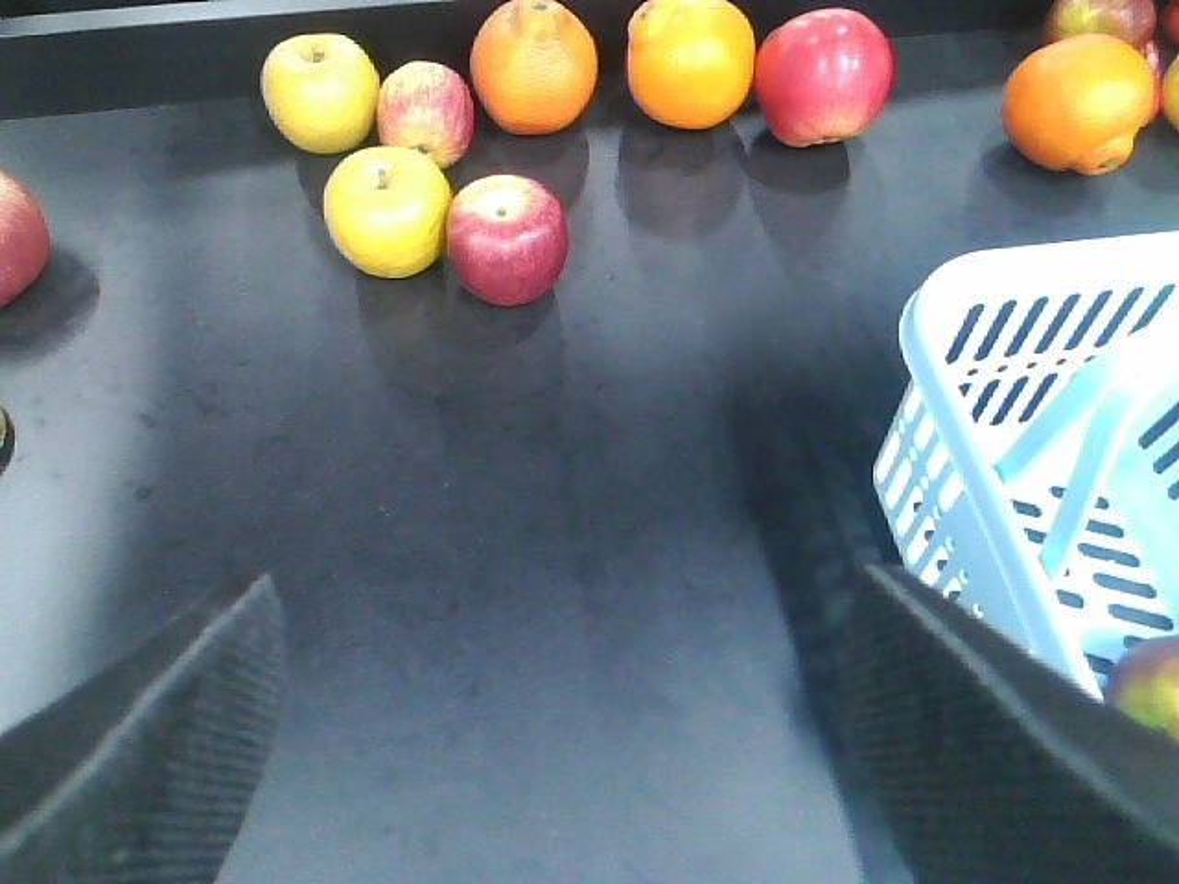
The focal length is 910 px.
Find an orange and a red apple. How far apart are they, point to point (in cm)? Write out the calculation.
Orange: at (535, 54), depth ≈ 62.8 cm
Red apple: at (824, 65), depth ≈ 61.2 cm
Difference in the image plane ≈ 19.3 cm
Depth difference = 62.8 − 61.2 = 1.6 cm
Total distance = √(difference in the image plane² + depth difference²) = √(19.3² + 1.6²) = 19.4 cm
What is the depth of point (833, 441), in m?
0.535
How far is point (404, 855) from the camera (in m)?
0.411
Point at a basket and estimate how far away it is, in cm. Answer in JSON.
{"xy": [1001, 360], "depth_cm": 46.5}
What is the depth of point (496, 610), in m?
0.474
